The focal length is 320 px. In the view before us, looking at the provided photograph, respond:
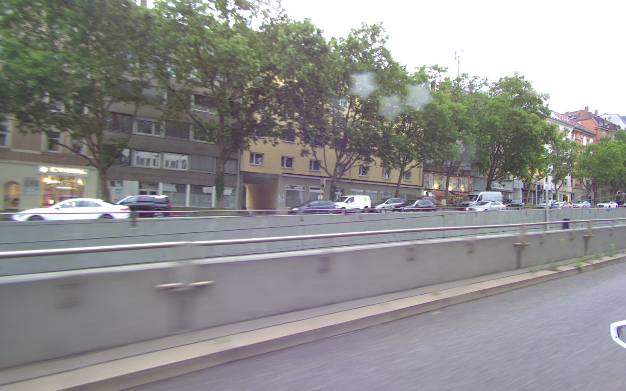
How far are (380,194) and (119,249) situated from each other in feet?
124

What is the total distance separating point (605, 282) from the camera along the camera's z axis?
5.77 metres

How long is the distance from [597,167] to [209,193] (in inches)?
2802

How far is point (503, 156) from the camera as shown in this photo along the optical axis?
43.8 metres

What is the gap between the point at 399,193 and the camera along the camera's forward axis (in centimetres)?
4725

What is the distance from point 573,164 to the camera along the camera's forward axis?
63.8 m

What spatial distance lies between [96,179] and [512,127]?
48.3 meters

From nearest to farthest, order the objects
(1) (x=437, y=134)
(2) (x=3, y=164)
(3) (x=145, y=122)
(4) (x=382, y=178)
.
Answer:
(2) (x=3, y=164) < (3) (x=145, y=122) < (1) (x=437, y=134) < (4) (x=382, y=178)

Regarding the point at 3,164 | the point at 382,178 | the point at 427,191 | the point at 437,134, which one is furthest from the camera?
the point at 427,191

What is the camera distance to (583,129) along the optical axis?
2967 inches

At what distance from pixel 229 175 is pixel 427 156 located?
24584 millimetres

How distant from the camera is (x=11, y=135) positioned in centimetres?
2615

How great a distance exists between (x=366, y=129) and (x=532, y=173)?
133 ft

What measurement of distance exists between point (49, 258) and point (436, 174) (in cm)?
4941

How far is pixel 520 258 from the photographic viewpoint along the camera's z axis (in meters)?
6.79

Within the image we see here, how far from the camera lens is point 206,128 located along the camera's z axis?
33923 mm

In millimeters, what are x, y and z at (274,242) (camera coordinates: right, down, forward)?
(-1743, 1832, 13765)

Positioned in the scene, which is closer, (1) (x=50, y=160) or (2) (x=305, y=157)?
(1) (x=50, y=160)

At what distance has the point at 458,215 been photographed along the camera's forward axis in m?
20.7

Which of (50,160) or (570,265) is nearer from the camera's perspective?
(570,265)

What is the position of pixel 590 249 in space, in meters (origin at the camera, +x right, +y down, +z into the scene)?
(6.98, 1.25, 8.13)

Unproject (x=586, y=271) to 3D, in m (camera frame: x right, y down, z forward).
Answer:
(5.63, 1.46, 6.66)

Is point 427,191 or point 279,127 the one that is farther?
point 427,191
